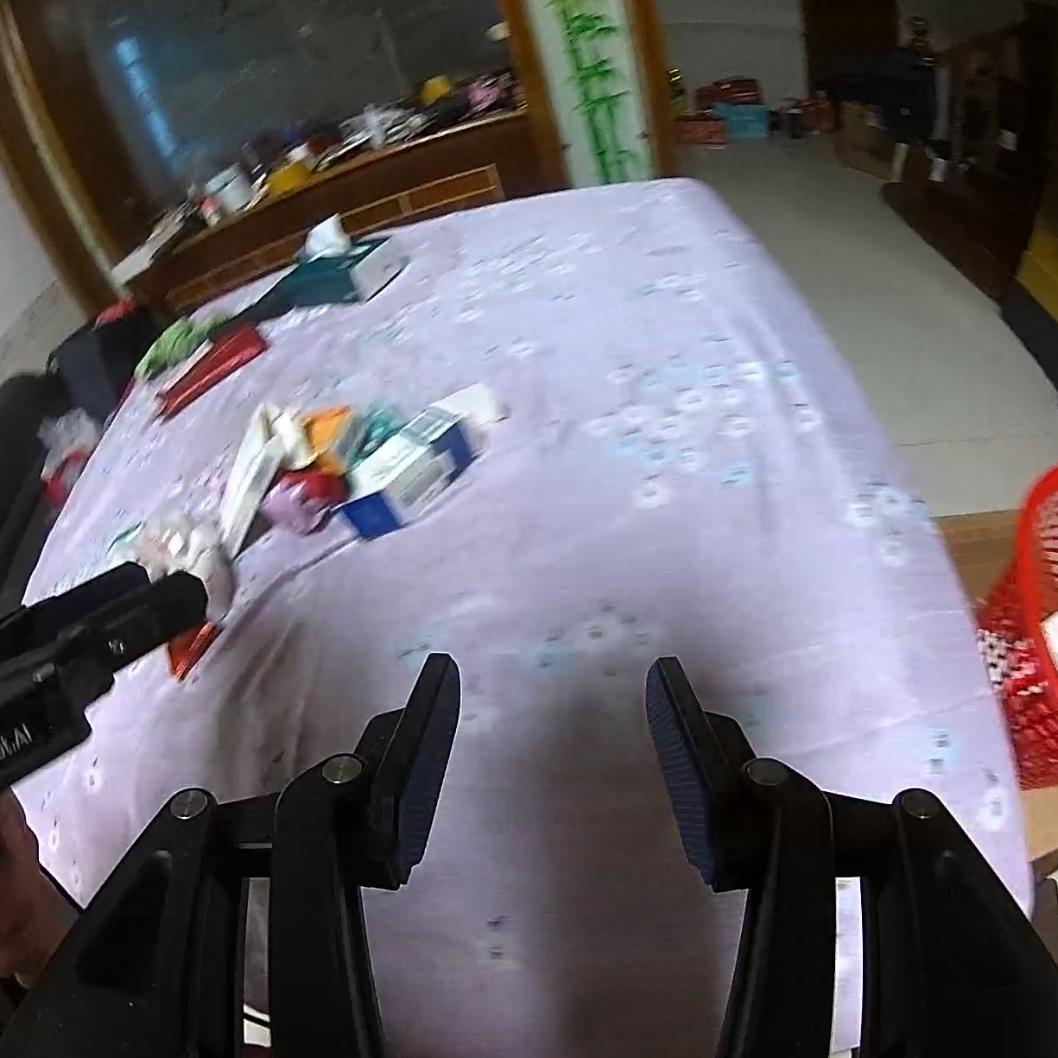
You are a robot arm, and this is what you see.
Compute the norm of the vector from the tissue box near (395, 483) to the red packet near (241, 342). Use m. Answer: 0.444m
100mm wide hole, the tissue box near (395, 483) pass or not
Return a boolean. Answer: true
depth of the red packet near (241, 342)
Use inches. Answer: 22.0in
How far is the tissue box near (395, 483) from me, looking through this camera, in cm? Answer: 30.8cm
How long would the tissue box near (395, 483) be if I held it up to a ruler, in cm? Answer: 6.9cm
